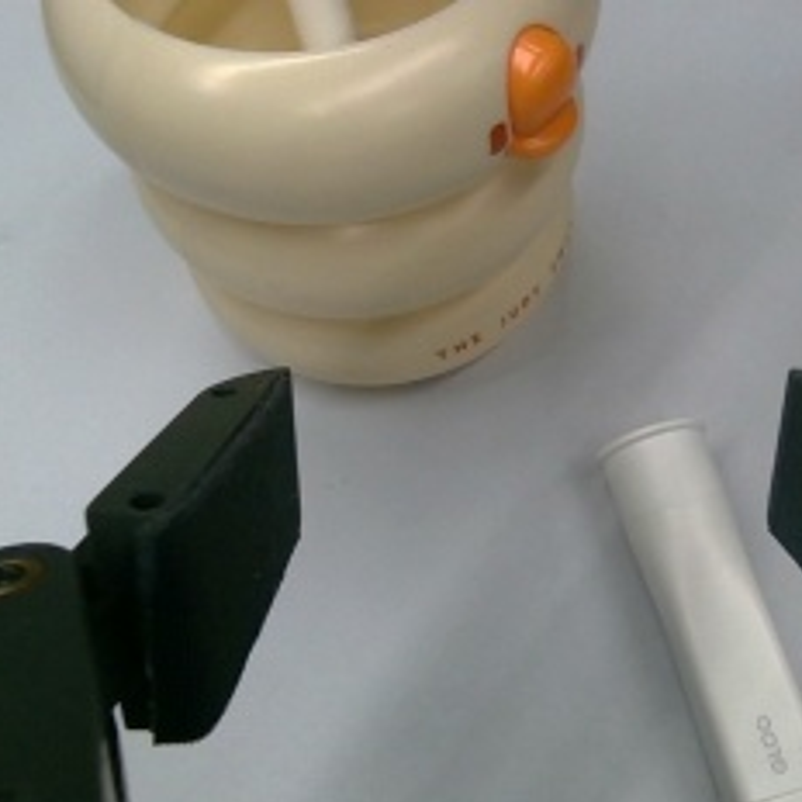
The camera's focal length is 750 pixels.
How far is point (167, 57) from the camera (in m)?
0.12
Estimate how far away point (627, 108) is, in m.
0.24
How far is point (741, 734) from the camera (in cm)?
14.6
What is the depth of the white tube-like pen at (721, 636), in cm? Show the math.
Real size ≈ 2.1 cm
Edge pixels: (676, 654), (770, 619)
Size in pixels = √((770 − 676)² + (654 − 619)²) = 100 px
Depth = focal length × real size / size in pixels = 750 × 2.1 / 100 = 15.8 cm
